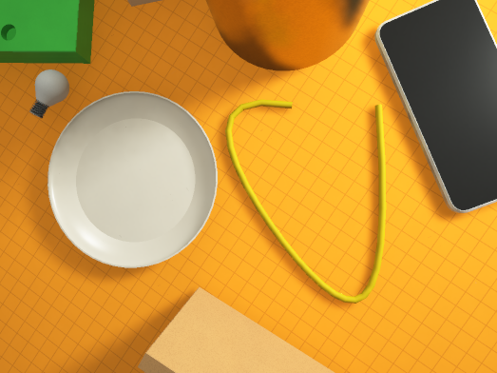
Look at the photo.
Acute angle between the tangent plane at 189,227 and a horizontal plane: 24 degrees
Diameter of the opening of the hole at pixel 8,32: 1.3 centimeters
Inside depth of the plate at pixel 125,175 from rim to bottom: 1.0 centimeters
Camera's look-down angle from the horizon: 84 degrees
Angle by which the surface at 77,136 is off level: 22 degrees
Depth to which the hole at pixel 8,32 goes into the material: 0.7 centimeters
